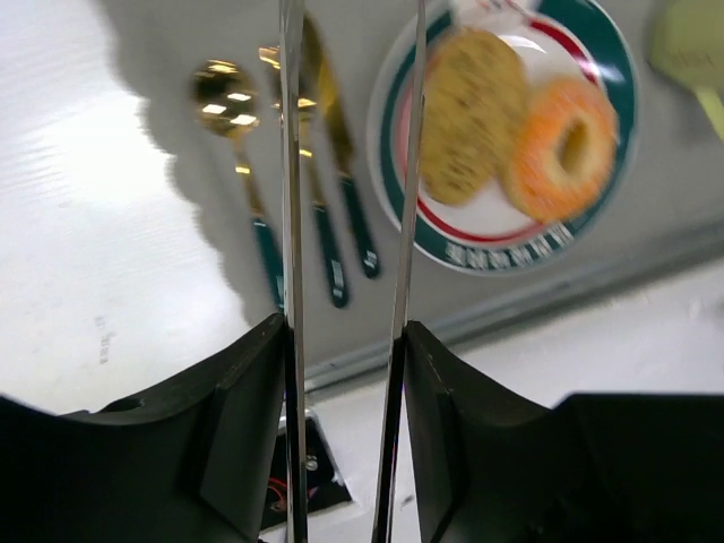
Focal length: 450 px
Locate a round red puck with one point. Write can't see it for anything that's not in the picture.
can't see it
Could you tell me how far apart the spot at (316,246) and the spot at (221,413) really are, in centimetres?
25.6 cm.
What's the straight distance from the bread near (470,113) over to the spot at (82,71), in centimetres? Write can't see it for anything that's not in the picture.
24.7 cm.
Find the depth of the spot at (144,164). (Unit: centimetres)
30.0 cm.
